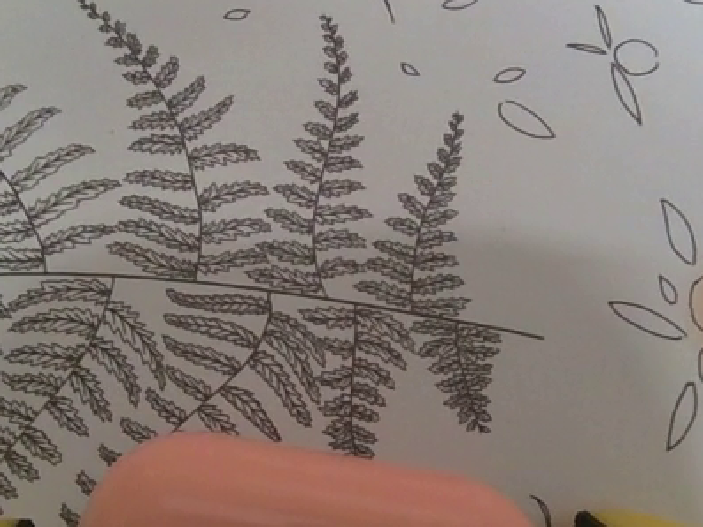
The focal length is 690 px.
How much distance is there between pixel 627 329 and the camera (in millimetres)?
104

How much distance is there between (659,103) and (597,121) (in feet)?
0.03

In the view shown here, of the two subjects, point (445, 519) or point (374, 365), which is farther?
point (374, 365)

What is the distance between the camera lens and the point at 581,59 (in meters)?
0.12

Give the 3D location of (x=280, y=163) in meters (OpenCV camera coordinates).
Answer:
(-0.012, -0.016, 0.112)

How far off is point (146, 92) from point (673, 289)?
8.9 cm

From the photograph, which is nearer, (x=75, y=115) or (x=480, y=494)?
(x=480, y=494)

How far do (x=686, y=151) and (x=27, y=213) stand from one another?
105mm

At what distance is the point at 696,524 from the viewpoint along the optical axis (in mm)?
97

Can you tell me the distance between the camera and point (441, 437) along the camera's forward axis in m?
0.10

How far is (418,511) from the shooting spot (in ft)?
0.26

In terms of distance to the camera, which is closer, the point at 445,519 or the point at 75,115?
the point at 445,519

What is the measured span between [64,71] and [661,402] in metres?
0.11

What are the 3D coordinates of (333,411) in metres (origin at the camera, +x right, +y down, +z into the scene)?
(-0.003, 0.022, 0.101)

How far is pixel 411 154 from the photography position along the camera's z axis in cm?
11.2

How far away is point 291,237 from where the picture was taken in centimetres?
10.8

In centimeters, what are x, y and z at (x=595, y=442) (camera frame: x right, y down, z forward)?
(3.5, 2.6, 10.0)

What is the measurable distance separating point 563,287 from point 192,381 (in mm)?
58

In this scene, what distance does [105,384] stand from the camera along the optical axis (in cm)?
10.3

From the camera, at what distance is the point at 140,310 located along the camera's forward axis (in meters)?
0.11
